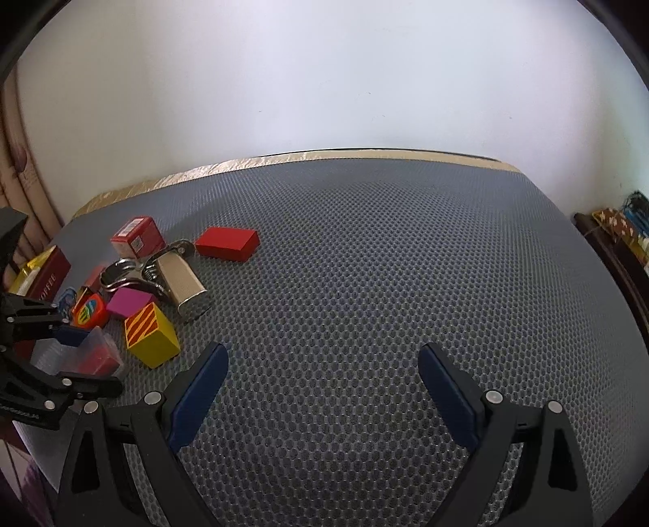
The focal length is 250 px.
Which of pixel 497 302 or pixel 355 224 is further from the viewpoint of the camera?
pixel 355 224

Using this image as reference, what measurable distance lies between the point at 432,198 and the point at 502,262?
0.369 ft

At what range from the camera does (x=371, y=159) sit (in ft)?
1.17

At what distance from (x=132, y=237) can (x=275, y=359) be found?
0.21 m

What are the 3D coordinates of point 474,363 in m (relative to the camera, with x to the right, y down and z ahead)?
(0.094, 0.057, 0.128)

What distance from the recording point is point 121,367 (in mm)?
145

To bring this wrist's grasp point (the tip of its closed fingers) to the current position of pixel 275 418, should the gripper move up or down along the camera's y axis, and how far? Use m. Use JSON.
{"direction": "down", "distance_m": 0.047}

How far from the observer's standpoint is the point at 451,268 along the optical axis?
0.18 meters

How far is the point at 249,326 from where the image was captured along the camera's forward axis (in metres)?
0.17

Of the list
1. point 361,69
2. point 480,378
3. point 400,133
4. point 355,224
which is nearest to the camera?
point 480,378

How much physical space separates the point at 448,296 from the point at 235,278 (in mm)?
171

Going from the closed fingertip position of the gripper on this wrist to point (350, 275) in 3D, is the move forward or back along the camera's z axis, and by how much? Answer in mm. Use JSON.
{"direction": "forward", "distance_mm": 61}

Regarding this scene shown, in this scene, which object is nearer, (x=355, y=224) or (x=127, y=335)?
(x=127, y=335)

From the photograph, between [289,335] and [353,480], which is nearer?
[353,480]

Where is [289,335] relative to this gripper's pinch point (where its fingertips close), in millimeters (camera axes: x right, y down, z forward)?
(-24, 6, 35)

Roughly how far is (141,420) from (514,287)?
0.777 ft

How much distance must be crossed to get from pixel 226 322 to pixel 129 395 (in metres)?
0.10

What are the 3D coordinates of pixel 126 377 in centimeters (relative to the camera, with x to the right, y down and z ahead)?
(-15.9, 8.5, 14.2)

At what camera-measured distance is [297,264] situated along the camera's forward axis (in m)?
0.21

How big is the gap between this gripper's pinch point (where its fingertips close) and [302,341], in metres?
0.03

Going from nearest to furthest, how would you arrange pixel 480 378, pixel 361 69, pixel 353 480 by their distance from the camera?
pixel 353 480 → pixel 480 378 → pixel 361 69

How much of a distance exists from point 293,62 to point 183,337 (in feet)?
1.44

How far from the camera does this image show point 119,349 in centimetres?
16.1

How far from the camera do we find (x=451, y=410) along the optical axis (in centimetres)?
7.3

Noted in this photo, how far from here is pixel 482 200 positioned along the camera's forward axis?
0.25m

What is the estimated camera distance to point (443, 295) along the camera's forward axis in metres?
0.17

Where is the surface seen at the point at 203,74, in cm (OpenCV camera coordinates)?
(-22.6, -37.3, 31.8)
